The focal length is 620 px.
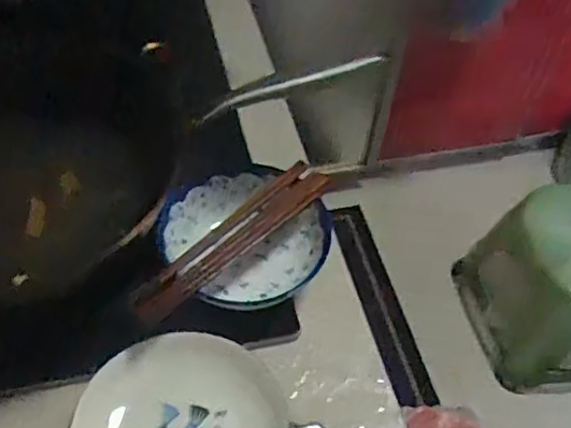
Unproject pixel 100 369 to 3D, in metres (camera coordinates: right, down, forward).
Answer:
(-0.170, 0.143, 0.551)

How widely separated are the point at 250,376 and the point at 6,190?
0.292 metres

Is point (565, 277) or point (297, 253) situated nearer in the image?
point (297, 253)

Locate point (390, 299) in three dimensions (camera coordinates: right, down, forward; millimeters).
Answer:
(265, 217, 1574)

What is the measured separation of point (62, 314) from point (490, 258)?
3.318ft

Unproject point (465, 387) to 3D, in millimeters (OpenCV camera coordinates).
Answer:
(481, 468, 1678)

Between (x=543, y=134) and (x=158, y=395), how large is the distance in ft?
5.058

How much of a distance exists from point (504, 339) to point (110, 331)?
1014mm

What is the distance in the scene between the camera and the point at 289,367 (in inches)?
23.57

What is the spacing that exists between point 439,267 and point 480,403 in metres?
0.426

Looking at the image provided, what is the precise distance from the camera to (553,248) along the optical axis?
1.313m

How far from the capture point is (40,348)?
22.49 inches

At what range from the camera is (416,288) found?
159.3 centimetres

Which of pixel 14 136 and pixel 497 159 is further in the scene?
pixel 497 159

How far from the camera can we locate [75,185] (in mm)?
594

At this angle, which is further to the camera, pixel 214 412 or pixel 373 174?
pixel 373 174

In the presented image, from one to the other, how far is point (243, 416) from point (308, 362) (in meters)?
0.085

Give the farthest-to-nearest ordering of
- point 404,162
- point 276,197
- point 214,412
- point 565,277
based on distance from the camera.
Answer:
point 404,162 → point 565,277 → point 276,197 → point 214,412

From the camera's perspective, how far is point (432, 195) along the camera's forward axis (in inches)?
60.30

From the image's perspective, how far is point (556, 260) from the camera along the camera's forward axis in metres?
1.298

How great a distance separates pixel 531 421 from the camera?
1.709 m

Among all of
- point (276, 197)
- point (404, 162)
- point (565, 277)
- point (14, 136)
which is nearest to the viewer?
point (276, 197)

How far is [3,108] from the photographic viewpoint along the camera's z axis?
0.843m
